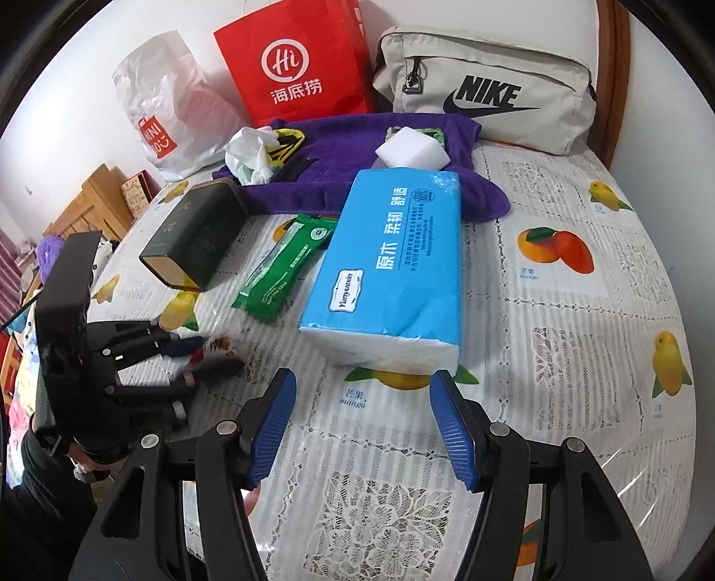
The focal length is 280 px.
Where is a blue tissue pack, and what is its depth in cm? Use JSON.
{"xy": [393, 263], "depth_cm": 15.4}
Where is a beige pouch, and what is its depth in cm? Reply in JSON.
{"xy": [486, 89], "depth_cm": 26.6}
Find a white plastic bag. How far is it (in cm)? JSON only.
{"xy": [169, 112], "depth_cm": 30.4}
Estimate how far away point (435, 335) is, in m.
0.131
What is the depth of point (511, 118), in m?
0.284
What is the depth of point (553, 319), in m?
0.176
